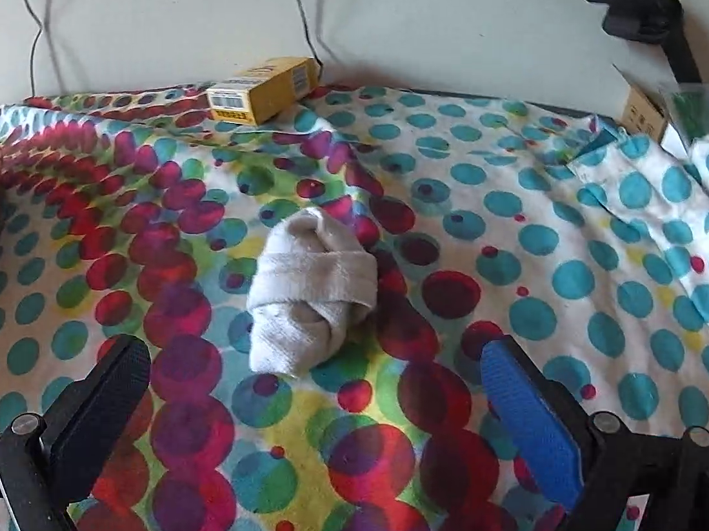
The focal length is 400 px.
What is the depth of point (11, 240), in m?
0.235
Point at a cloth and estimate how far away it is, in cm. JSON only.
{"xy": [315, 282], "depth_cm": 14.7}
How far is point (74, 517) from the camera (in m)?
0.103
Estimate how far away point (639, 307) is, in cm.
14.9
